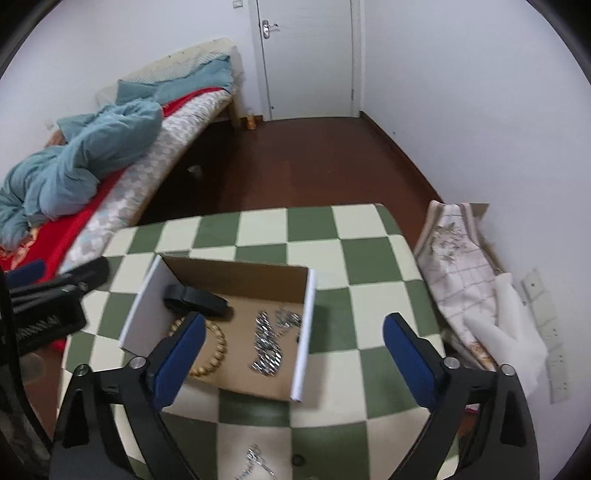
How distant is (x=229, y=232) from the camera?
0.351 meters

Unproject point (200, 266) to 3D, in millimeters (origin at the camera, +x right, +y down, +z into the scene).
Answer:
(-103, 17, 235)

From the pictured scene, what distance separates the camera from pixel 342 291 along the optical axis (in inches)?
10.70

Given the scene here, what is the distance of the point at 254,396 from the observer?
0.197 m

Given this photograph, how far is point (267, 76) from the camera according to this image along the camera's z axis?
1.588 metres

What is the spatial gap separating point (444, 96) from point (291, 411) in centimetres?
122.9

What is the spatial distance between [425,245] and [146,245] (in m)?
0.709

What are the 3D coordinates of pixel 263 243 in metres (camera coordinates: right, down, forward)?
(-0.045, -0.011, 0.331)

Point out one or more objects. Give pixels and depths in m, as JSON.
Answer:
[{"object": "cardboard box", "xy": [236, 271], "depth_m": 0.233}]

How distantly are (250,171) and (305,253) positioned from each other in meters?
1.153

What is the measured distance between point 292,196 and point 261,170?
342 mm

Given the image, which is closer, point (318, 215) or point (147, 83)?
point (318, 215)

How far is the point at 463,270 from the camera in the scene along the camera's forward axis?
20.42 inches

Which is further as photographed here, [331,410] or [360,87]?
[360,87]

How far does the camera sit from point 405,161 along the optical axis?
1.254 m

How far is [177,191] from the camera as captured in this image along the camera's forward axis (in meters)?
1.267

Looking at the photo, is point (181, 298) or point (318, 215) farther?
point (318, 215)

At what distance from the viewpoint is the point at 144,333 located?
0.648 feet
